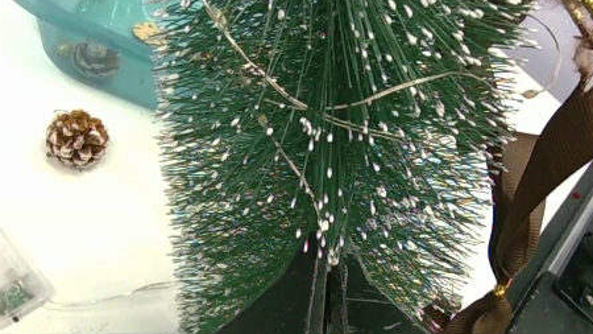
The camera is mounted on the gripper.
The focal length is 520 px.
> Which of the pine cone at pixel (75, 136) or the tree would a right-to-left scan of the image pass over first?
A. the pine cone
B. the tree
B
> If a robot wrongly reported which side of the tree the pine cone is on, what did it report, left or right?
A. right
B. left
A
